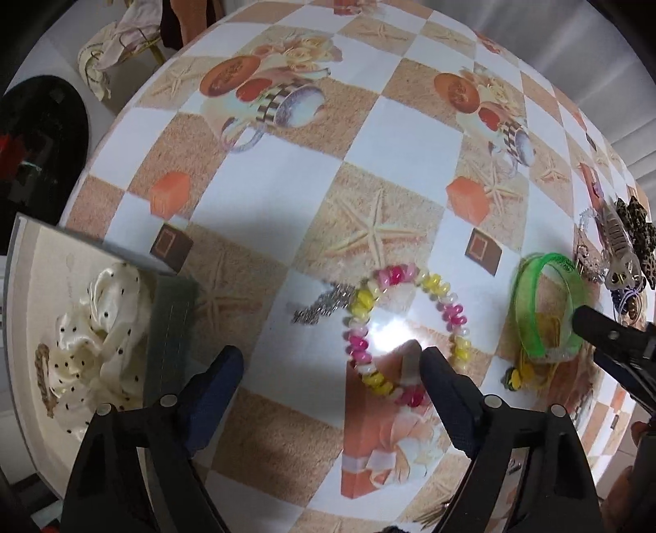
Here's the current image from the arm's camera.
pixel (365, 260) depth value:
12.5 cm
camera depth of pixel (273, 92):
13.2 cm
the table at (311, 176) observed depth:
12.8 cm
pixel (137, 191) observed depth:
12.0 cm
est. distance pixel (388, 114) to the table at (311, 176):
7.0 cm
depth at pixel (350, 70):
13.8 cm
